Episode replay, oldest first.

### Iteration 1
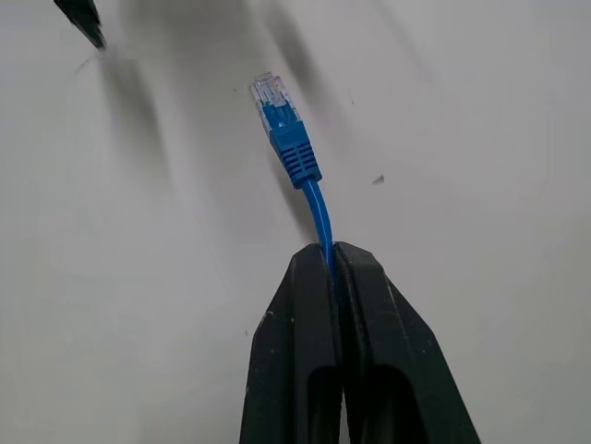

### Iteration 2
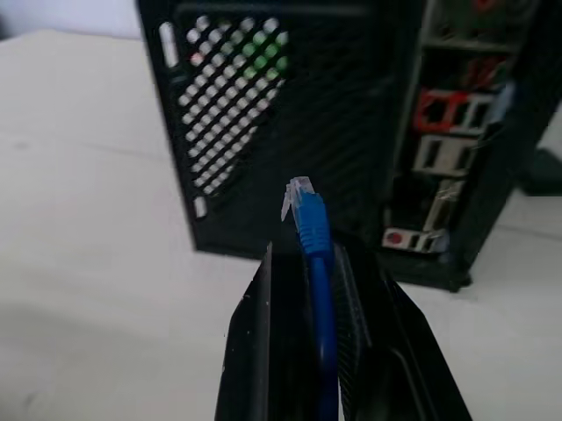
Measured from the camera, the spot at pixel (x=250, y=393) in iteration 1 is 6 cm away.
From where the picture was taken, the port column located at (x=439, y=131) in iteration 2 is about 18 cm away.
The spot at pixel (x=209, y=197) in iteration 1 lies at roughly 15 cm from the camera.
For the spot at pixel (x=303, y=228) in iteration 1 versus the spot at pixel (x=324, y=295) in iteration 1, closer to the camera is the spot at pixel (x=324, y=295) in iteration 1.
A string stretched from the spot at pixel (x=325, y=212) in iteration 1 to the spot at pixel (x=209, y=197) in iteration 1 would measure 6 cm.
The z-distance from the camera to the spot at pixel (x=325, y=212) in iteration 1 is 11 cm.
